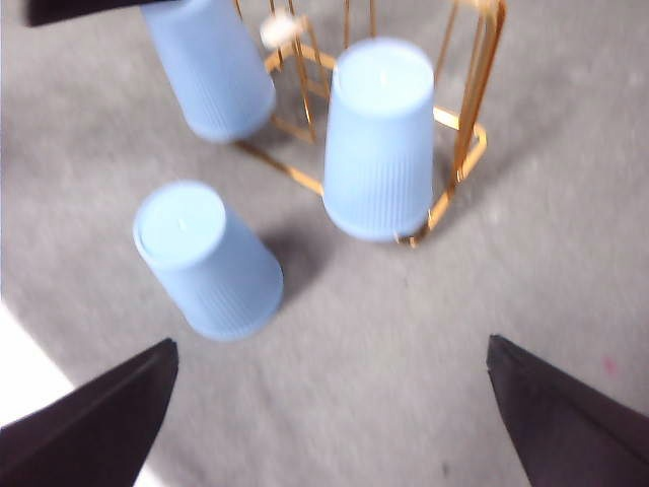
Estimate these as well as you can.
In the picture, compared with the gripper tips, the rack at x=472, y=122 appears higher.
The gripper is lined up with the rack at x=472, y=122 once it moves 9.3 centimetres to the right and 3.6 centimetres up.
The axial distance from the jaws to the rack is 21.3 centimetres.
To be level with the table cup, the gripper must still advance 14.2 centimetres.
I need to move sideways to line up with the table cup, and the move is 7.4 centimetres to the left.
